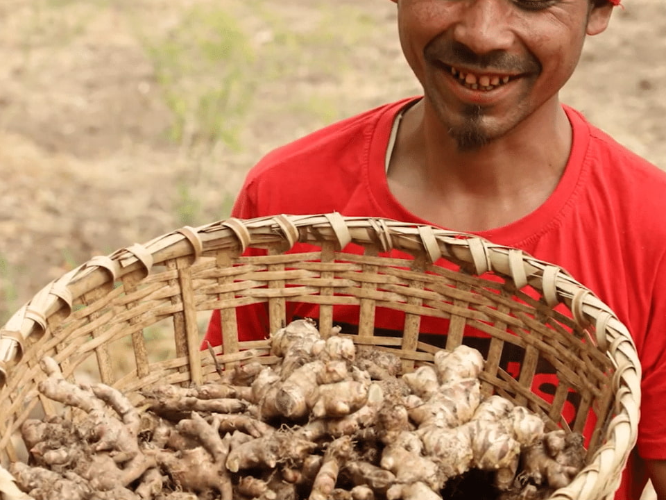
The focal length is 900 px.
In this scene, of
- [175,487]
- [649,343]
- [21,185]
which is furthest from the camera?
[21,185]

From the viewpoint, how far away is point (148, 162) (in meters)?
4.64

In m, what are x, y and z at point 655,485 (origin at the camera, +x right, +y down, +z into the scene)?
(0.68, 0.50, 1.90)

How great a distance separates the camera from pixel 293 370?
1.74 metres

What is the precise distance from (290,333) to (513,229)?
1.89ft

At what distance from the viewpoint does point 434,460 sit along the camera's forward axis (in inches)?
60.5

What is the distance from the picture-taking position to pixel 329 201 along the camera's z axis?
2236mm

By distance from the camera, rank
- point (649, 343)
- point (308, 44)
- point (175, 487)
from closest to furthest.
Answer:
point (175, 487), point (649, 343), point (308, 44)

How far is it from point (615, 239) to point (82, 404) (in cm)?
118

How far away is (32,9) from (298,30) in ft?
5.74

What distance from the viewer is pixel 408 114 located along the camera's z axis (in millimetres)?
2345

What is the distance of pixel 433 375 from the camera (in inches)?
68.3

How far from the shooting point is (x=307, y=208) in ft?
7.39

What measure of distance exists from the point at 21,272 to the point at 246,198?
72.1 inches

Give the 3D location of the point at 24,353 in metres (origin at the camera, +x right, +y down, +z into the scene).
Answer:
(-0.53, 0.18, 1.55)

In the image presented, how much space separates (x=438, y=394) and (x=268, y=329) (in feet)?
2.12

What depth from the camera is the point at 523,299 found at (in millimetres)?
1776

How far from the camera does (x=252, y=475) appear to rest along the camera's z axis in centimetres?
166

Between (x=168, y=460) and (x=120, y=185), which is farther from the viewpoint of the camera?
(x=120, y=185)

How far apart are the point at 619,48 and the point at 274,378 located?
4837 millimetres

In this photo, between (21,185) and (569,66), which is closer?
(569,66)

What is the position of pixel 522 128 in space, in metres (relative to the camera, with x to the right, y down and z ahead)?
(0.44, -0.28, 2.08)

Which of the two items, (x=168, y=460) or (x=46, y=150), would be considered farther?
(x=46, y=150)
